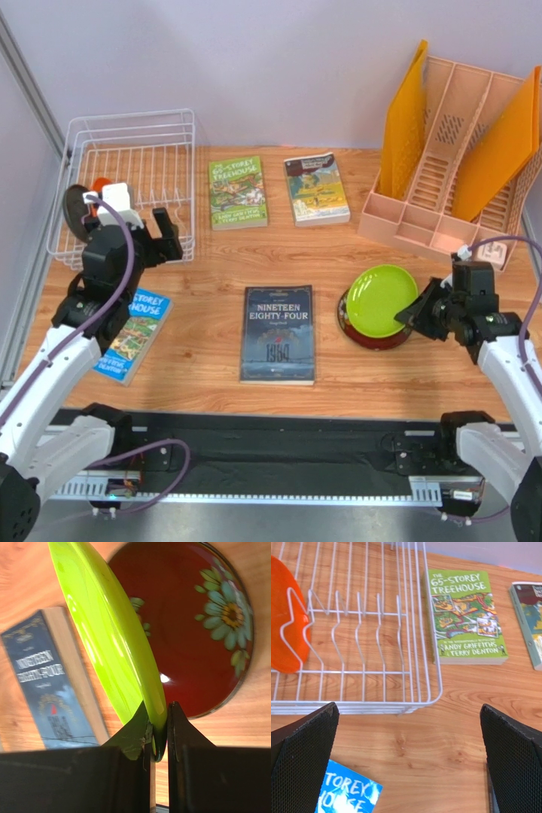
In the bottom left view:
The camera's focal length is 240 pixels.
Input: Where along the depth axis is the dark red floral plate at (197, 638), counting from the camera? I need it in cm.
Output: 18.5 cm
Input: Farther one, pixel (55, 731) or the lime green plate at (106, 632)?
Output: Pixel (55, 731)
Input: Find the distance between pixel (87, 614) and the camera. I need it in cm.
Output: 17.9 cm
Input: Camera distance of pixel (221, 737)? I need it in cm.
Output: 22.3 cm
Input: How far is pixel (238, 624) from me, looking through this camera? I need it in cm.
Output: 16.9 cm
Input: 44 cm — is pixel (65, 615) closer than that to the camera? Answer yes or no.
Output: Yes
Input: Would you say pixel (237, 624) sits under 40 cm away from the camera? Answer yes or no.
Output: Yes
